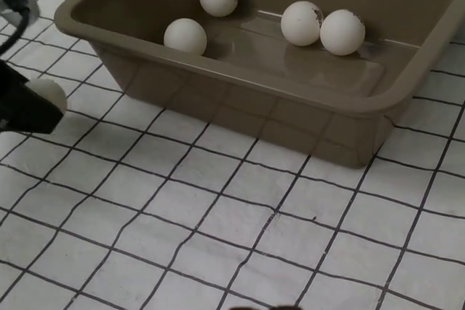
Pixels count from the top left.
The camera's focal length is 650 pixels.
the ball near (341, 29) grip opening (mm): 39
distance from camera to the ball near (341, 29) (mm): 594
